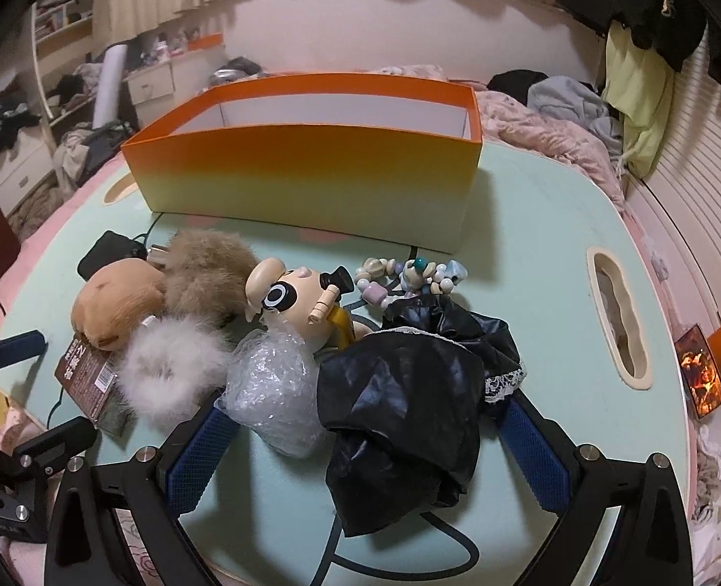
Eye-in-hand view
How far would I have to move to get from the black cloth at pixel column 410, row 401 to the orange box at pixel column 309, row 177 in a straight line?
Close to 118 millimetres.
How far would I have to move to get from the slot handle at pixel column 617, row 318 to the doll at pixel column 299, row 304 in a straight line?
Close to 194 millimetres.
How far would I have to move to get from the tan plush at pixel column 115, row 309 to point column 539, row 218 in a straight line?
Close to 255 millimetres.
